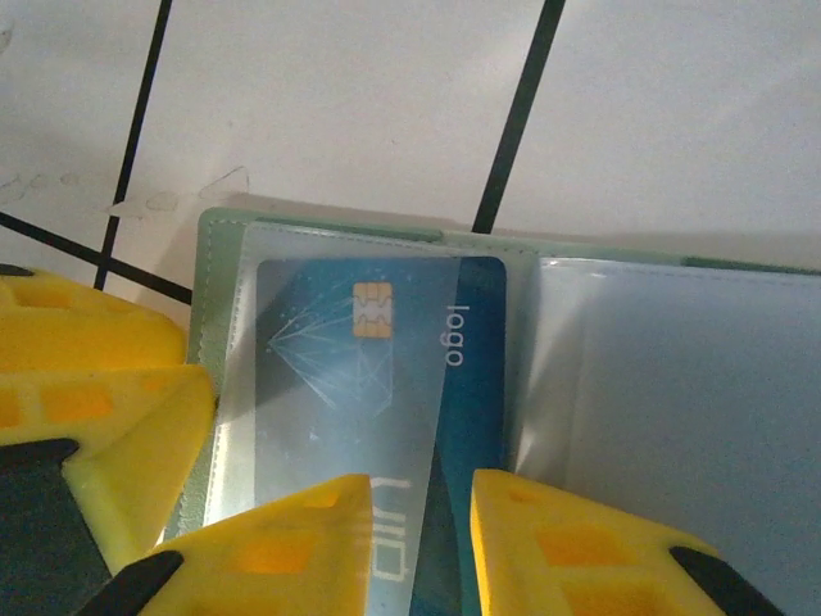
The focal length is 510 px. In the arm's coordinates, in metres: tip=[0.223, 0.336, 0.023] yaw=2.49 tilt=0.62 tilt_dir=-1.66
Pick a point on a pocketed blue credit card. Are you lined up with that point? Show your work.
Pocketed blue credit card: pixel (345, 385)
Going straight down, the gripper lands at: (428, 494)
Gap right in the picture ≈ -0.017 m
Gap up in the picture ≈ 0.021 m
Picture right, in the arm's axes = (cos(yaw), sin(yaw)) = (cos(2.49), sin(2.49)) = (-0.795, 0.606)
Picture up, in the arm's axes = (-sin(yaw), cos(yaw)) = (-0.606, -0.795)
Move = gap right × picture right + gap up × picture up = -0.017 × (-0.795, 0.606) + 0.021 × (-0.606, -0.795) = (0.001, -0.027) m
Target = tip + move = (0.223, 0.336) + (0.001, -0.027) = (0.224, 0.309) m
Distance to move = √(0.001² + (-0.027)²) = 0.027 m
Lined up (within 0.02 m)? 0.027 ≥ 0.02, so no
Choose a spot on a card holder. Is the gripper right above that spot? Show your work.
Card holder: pixel (667, 411)
Going straight down, the gripper lands at: (428, 494)
Gap right in the picture ≈ 0.042 m
Gap up in the picture ≈ 0.017 m
Picture right, in the arm's axes = (cos(yaw), sin(yaw)) = (cos(2.49), sin(2.49)) = (-0.795, 0.606)
Picture up, in the arm's axes = (-sin(yaw), cos(yaw)) = (-0.606, -0.795)
Move = gap right × picture right + gap up × picture up = 0.042 × (-0.795, 0.606) + 0.017 × (-0.606, -0.795) = (-0.044, 0.012) m
Target = tip + move = (0.223, 0.336) + (-0.044, 0.012) = (0.179, 0.348) m
Distance to move = √((-0.044)² + 0.012²) = 0.046 m
Lined up (within 0.02 m)? 0.046 ≥ 0.02, so no
